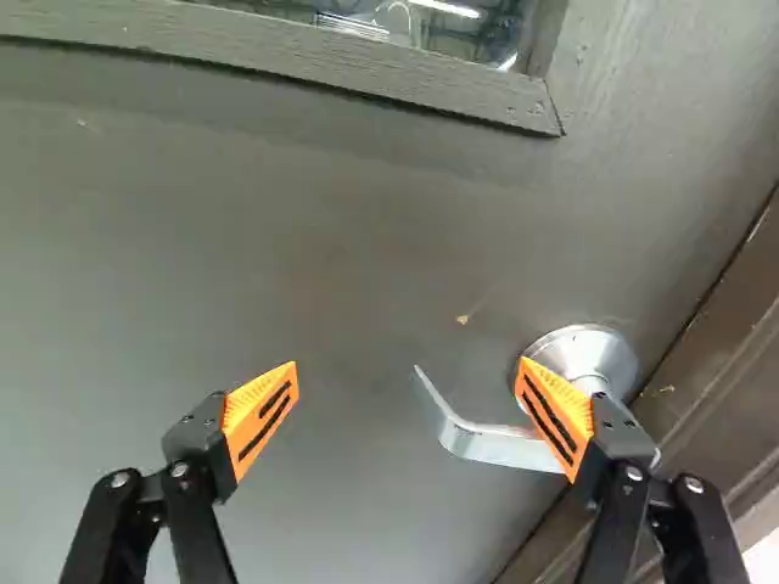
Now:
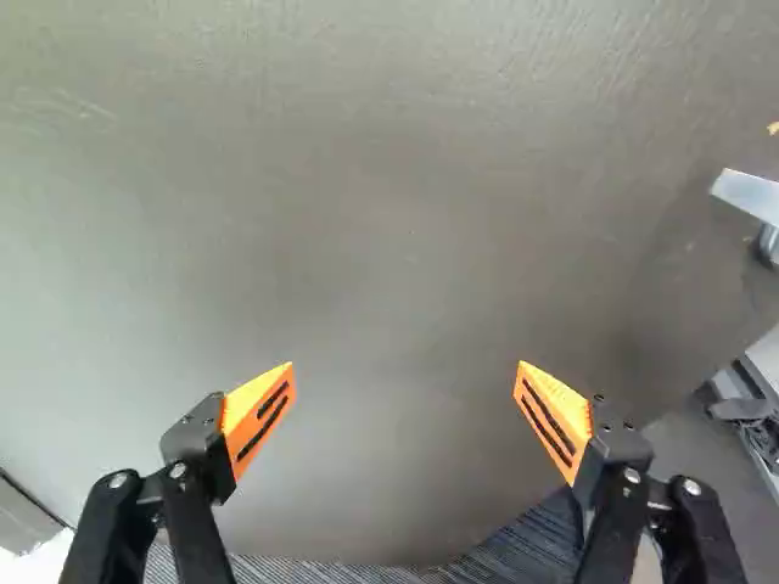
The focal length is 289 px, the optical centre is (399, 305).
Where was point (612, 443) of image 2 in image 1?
moved
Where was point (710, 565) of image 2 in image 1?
on the gripper
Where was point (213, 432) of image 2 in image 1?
on the gripper
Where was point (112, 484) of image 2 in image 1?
on the gripper
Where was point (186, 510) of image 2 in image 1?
on the gripper
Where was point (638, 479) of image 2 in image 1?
on the gripper
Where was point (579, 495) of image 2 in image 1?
on the gripper
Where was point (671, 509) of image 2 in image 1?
on the gripper
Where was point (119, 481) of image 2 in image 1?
on the gripper
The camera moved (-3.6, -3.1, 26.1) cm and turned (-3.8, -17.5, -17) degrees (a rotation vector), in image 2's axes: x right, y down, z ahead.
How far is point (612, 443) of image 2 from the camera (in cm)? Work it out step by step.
In image 1: it moved, so can't triangulate
Depth ~ 11.0 cm
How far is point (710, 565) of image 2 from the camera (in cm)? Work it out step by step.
In image 1: it moves with the camera, so can't triangulate
Depth ~ 7.4 cm
